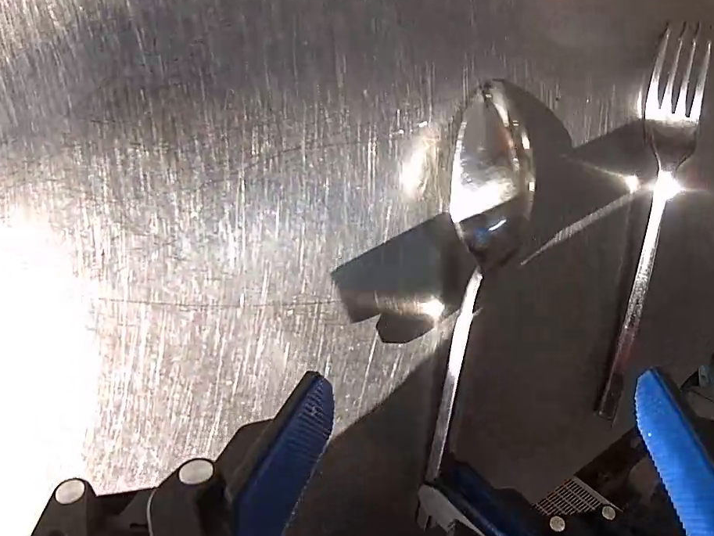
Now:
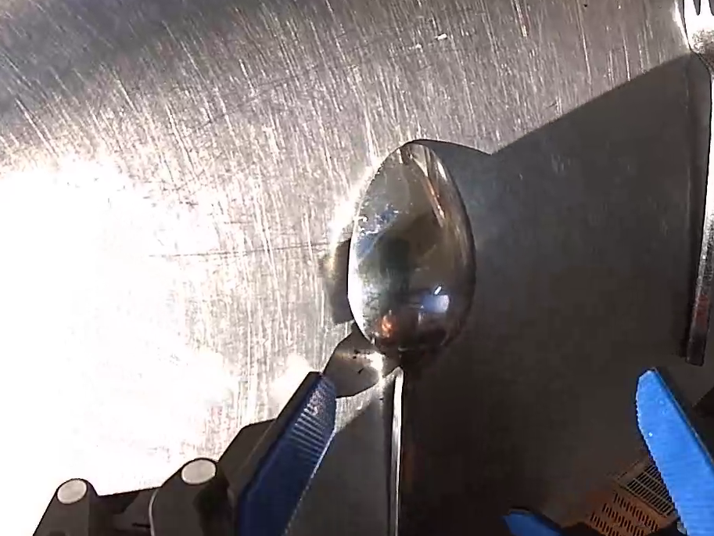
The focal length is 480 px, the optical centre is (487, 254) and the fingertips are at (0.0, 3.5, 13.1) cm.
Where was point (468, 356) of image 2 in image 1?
[410, 402]
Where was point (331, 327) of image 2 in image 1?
[291, 374]
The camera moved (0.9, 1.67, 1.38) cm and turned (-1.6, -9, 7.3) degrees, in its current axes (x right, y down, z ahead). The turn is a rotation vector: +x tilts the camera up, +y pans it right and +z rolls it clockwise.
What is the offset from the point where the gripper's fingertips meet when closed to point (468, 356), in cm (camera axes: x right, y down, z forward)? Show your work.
Match in image 1: (410, 402)
Lens distortion: too large to triangulate
Estimated depth ≈ 14.2 cm
Right of the camera = (x − centre x) × depth / focal length = (468 − 487) × 14.2 / 480 = -0.6 cm
Down from the camera = (y − centre y) × depth / focal length = (356 − 254) × 14.2 / 480 = 3.0 cm
From the fingertips = (right, down, depth) − fingertips = (-0.6, 3.0, 14.2) − (0.0, 3.5, 13.1) = (-0.6, -0.5, 1.1) cm
Would closing now pinch that exact spot? maybe
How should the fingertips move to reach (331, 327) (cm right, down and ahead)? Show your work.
Match in image 1: (291, 374)
Lens distortion: too large to triangulate
Estimated depth ≈ 11.3 cm
Right of the camera ≈ -3.9 cm
Down from the camera ≈ 1.8 cm
From the fingertips = (right, down, depth) − fingertips = (-3.9, 1.8, 11.3) − (0.0, 3.5, 13.1) = (-3.9, -1.7, -1.8) cm
Would closing now pinch that exact spot? no
